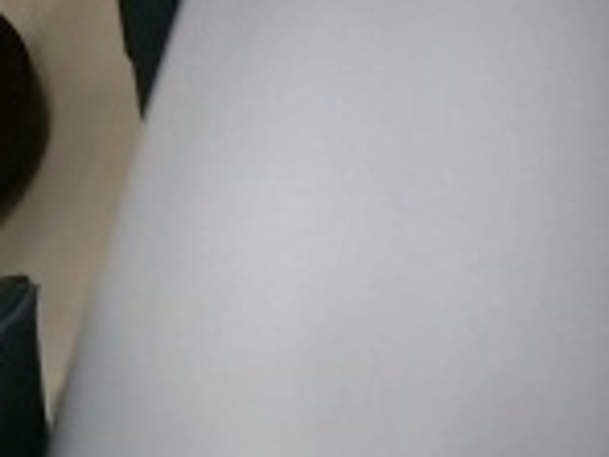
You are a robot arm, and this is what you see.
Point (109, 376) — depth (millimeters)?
It's about 71 millimeters away.
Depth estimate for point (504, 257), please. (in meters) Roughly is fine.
0.07 meters from the camera.
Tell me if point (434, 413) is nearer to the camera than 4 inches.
yep
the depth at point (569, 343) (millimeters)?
About 66 millimeters from the camera.
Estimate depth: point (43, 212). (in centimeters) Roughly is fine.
I'd estimate 23 centimeters.
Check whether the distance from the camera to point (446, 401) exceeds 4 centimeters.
yep
